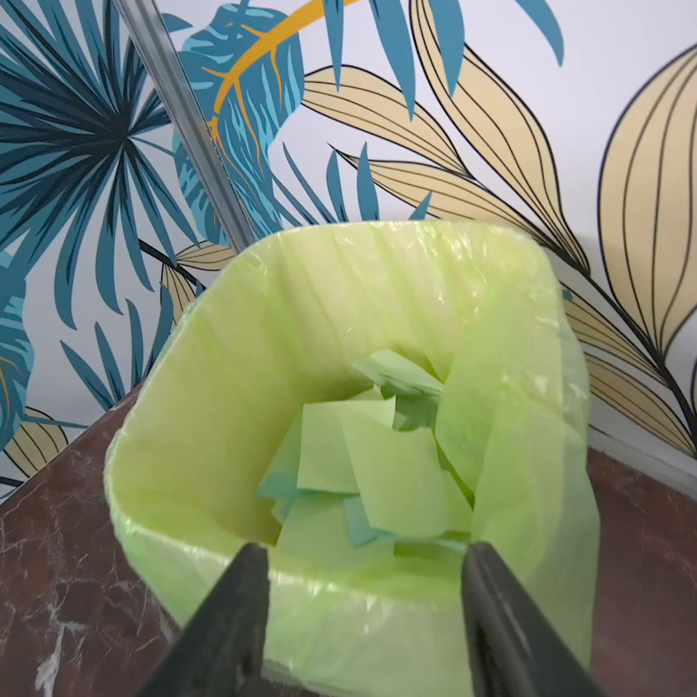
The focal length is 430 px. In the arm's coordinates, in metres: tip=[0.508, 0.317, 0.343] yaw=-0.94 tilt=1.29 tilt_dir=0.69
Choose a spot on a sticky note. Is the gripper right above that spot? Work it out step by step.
Sticky note: at (396, 470)
Going straight down, the gripper lands at: (400, 641)
Offset right in the image ~ -0.006 m
Offset up in the image ~ 0.099 m
Image right, in the arm's axes = (cos(yaw), sin(yaw)) = (cos(-0.94), sin(-0.94)) = (0.590, -0.808)
Image up, in the arm's axes = (-sin(yaw), cos(yaw)) = (0.808, 0.590)
Move = offset right * image right + offset up * image up = -0.006 * (0.590, -0.808) + 0.099 * (0.808, 0.590) = (0.076, 0.063) m
Target = tip + move = (0.508, 0.317) + (0.076, 0.063) = (0.584, 0.380) m
Length of the move = sqrt(0.076**2 + 0.063**2) = 0.099 m
Lined up (within 0.02 m)? 0.099 >= 0.02, so no
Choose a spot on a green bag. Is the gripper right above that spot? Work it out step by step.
Green bag: at (438, 290)
Going straight down, the gripper lands at: (400, 641)
Offset right in the image ~ 0.034 m
Offset up in the image ~ 0.193 m
Image right, in the arm's axes = (cos(yaw), sin(yaw)) = (cos(-0.94), sin(-0.94)) = (0.590, -0.808)
Image up, in the arm's axes = (-sin(yaw), cos(yaw)) = (0.808, 0.590)
Move = offset right * image right + offset up * image up = 0.034 * (0.590, -0.808) + 0.193 * (0.808, 0.590) = (0.176, 0.086) m
Target = tip + move = (0.508, 0.317) + (0.176, 0.086) = (0.684, 0.403) m
Length of the move = sqrt(0.176**2 + 0.086**2) = 0.196 m
Lined up (within 0.02 m)? 0.196 >= 0.02, so no
